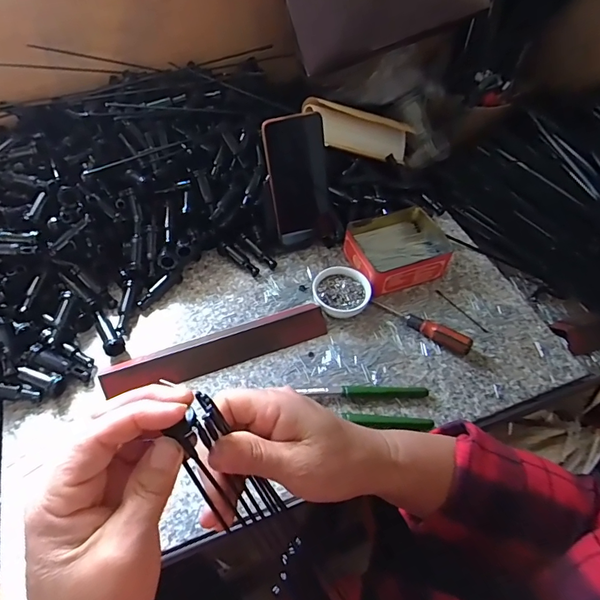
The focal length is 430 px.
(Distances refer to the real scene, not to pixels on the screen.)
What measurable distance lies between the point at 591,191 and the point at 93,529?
27.84 inches

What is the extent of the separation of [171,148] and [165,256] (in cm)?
16.6

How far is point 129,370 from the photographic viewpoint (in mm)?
478

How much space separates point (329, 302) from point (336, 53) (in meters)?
0.358

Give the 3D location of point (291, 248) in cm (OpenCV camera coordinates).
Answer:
(-1.2, -7.4, 61.4)

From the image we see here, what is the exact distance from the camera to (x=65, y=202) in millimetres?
528

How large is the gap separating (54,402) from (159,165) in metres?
0.332

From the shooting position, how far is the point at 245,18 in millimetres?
653

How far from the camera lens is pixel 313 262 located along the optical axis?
0.609 meters

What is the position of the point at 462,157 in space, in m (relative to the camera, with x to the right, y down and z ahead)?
(0.269, -0.235, 0.707)

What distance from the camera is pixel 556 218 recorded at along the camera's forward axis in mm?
624

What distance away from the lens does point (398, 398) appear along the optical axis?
484 mm

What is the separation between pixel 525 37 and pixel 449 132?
0.703 feet

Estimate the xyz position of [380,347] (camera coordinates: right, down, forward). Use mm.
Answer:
(98, 59, 526)

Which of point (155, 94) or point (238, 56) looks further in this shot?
point (238, 56)

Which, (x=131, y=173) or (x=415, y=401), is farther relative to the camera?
(x=131, y=173)

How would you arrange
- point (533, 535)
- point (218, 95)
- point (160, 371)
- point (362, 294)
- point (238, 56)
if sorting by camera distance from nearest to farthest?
point (533, 535)
point (160, 371)
point (362, 294)
point (218, 95)
point (238, 56)

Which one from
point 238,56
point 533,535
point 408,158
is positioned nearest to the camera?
point 533,535

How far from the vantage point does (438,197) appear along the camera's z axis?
709 mm

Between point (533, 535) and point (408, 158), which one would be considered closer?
point (533, 535)

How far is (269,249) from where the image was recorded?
0.605 m

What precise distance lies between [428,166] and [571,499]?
0.554 m

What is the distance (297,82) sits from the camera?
0.709 metres
